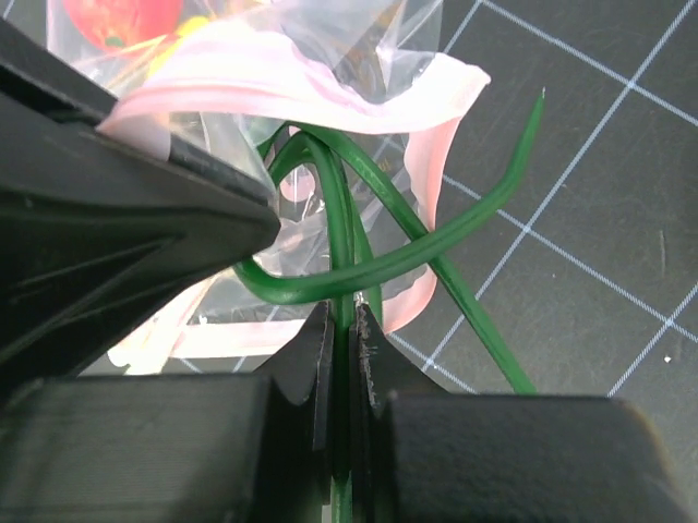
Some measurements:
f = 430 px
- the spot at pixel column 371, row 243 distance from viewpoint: 11.5 inches
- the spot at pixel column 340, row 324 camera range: 4.5 inches
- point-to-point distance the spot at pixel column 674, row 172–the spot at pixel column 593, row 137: 2.0 inches
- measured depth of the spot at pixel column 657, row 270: 10.3 inches
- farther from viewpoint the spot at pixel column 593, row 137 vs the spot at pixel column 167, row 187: the spot at pixel column 593, row 137
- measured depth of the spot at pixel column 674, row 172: 10.2 inches
